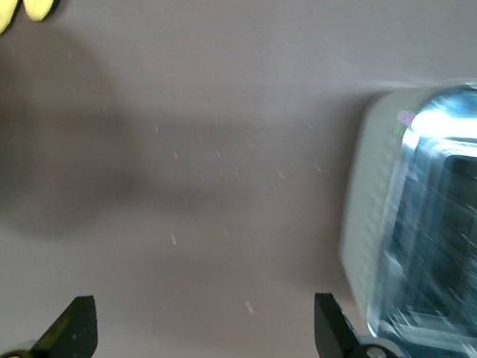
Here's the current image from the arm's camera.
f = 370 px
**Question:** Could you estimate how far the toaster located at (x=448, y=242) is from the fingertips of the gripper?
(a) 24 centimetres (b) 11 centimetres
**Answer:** a

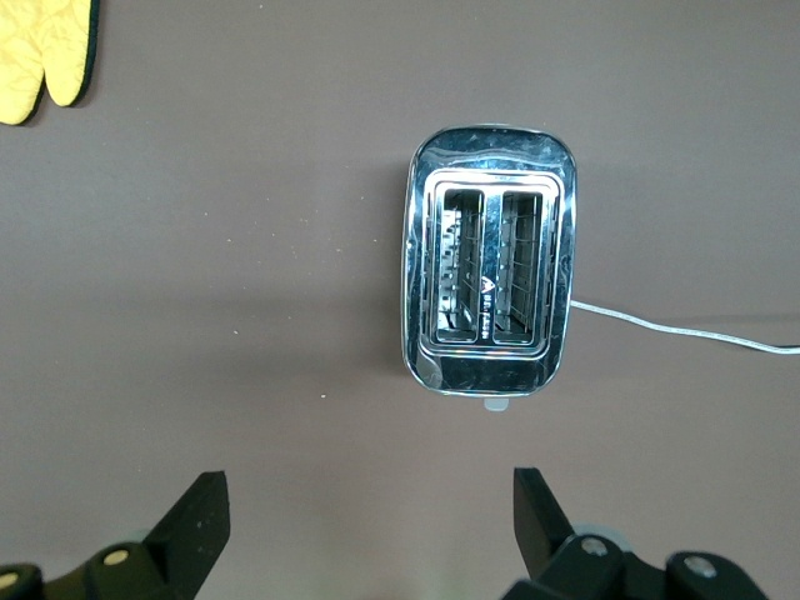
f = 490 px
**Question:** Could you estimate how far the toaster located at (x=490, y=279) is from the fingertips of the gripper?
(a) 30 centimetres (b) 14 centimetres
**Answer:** a

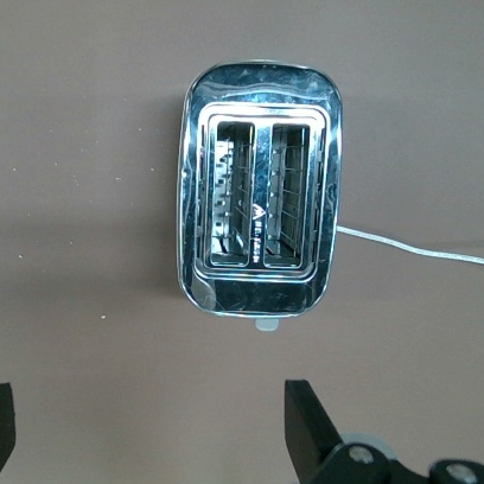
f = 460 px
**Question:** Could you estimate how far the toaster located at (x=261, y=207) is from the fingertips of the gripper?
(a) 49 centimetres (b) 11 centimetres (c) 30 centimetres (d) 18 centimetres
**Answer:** c

